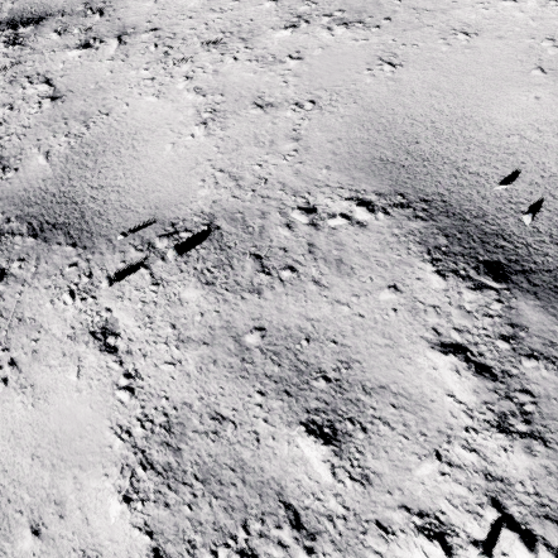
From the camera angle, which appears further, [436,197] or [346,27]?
[346,27]

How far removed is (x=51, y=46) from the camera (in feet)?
8.50

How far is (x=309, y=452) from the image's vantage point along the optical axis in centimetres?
105

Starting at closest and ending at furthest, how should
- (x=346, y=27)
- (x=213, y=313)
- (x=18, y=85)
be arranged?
(x=213, y=313), (x=346, y=27), (x=18, y=85)

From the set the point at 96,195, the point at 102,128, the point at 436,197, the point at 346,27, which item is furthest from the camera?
the point at 346,27

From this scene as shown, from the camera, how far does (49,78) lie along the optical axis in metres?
2.36

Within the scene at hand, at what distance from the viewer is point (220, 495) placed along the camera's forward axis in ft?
3.31

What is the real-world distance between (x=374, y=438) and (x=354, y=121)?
49.5 inches

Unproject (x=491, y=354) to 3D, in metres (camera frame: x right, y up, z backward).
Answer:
(0.57, -0.21, -1.15)

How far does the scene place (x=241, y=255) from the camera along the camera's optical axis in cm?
143

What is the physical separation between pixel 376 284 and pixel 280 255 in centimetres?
33

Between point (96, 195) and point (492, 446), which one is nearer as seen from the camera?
point (492, 446)

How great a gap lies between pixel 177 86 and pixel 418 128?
3.97ft

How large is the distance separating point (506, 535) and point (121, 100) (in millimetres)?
2330

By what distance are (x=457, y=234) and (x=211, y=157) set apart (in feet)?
3.33

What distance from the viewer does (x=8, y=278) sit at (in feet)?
5.01

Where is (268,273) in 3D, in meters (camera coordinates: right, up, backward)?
(-0.04, 0.02, -1.38)

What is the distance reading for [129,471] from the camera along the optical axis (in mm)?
1066

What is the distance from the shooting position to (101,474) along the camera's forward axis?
1070 millimetres

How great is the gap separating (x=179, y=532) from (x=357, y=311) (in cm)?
78

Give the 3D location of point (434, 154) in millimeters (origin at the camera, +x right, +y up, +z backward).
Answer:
(562, 451, -1584)

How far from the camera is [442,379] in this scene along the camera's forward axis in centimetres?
112

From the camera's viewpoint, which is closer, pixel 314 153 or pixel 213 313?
pixel 213 313
